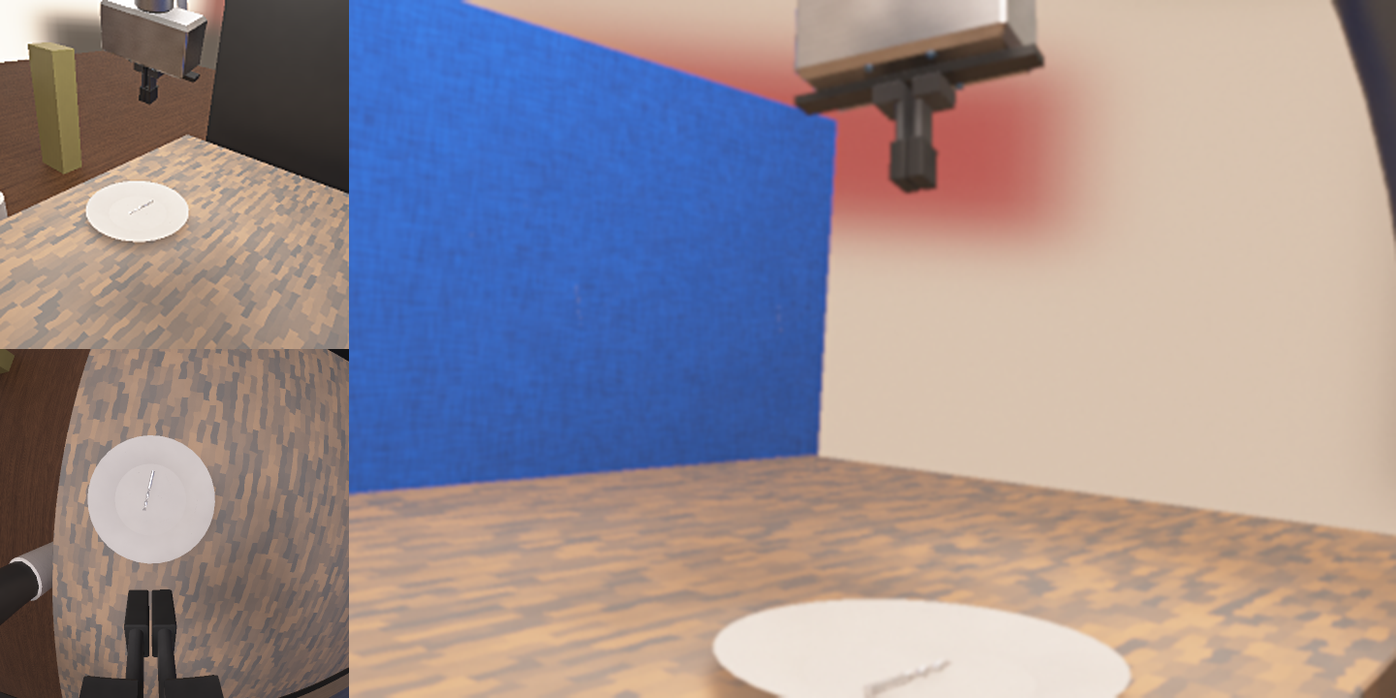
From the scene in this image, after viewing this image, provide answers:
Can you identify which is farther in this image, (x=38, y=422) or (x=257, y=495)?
(x=38, y=422)

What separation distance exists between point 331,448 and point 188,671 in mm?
493

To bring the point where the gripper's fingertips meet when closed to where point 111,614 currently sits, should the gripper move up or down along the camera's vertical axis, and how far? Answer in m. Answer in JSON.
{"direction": "down", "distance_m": 0.126}

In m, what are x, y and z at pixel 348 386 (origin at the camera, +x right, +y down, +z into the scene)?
(0.354, -0.267, 0.270)

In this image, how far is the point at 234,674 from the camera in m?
0.364

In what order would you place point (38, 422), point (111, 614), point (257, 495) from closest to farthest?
1. point (257, 495)
2. point (111, 614)
3. point (38, 422)

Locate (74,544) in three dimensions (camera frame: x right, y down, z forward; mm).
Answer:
(-166, 35, 331)

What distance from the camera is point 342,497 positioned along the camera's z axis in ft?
1.000

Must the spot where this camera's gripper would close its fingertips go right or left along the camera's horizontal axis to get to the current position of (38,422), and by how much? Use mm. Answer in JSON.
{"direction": "left", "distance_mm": 814}

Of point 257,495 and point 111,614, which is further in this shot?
point 111,614

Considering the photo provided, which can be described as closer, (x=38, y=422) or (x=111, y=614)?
(x=111, y=614)

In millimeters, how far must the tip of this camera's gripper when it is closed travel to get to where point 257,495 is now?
270

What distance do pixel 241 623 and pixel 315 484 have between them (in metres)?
0.268

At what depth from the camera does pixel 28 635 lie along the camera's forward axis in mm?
1281

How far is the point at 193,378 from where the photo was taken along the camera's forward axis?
286 millimetres

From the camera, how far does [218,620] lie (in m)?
0.343

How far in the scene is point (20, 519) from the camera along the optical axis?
113.6cm

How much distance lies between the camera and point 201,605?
339 millimetres

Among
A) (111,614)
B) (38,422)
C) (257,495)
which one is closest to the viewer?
(257,495)

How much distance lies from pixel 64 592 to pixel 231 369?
482 millimetres

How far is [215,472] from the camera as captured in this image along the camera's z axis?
1.009ft

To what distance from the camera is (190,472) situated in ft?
0.978

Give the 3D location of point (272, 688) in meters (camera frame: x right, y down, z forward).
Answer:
(0.244, 0.386, 0.371)

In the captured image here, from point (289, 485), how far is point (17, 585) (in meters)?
0.459

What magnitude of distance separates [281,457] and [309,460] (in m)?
0.055

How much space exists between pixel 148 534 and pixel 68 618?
0.238 metres
